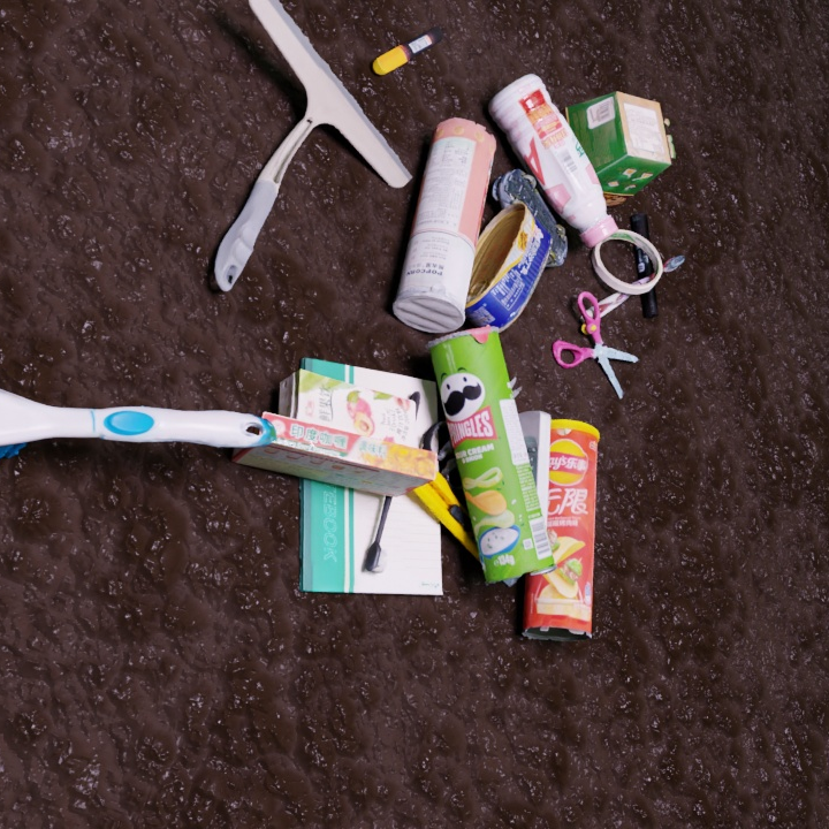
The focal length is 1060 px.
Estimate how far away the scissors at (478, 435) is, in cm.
106.2
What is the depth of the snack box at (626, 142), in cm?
123.5
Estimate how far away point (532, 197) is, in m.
1.151
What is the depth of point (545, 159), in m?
1.144
